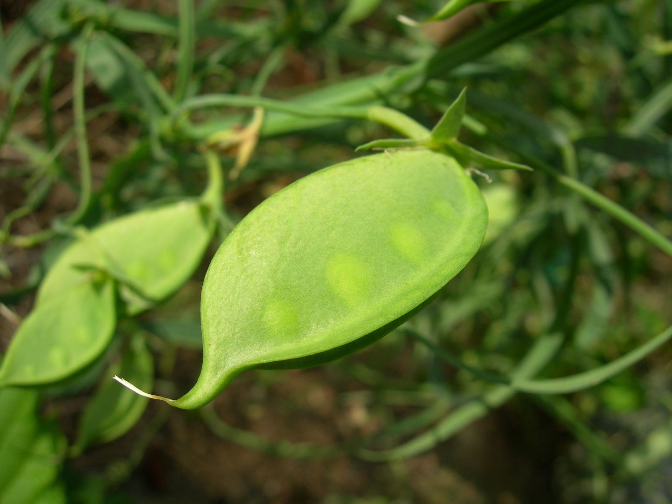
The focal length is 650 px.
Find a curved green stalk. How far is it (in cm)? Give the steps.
Position in the image: (306, 111)
Endpoints: (182, 101), (429, 132)
Apparent size = √((429 − 182)² + (132 − 101)²) = 249 px
Physical size ≈ 2.8 cm
Depth = focal length × physical size ÷ apparent size = 650 × 2.8 ÷ 249 = 7.3 cm
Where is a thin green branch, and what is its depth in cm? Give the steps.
Position in the image: (81, 123)
Endpoints: (75, 222), (89, 21)
Apparent size = √((89 − 75)² + (222 − 21)²) = 201 px
Physical size ≈ 2.8 cm
Depth = focal length × physical size ÷ apparent size = 650 × 2.8 ÷ 201 = 9.1 cm
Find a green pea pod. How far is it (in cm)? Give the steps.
Position in the image: (335, 262)
Endpoints: (155, 396), (469, 179)
Apparent size = √((469 − 155)² + (396 − 179)²) = 382 px
Physical size ≈ 3.4 cm
Depth = focal length × physical size ÷ apparent size = 650 × 3.4 ÷ 382 = 5.8 cm
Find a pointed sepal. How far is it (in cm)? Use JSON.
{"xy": [480, 157], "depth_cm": 6.5}
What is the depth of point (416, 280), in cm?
5.8
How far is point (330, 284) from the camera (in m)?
0.057
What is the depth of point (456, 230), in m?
0.061
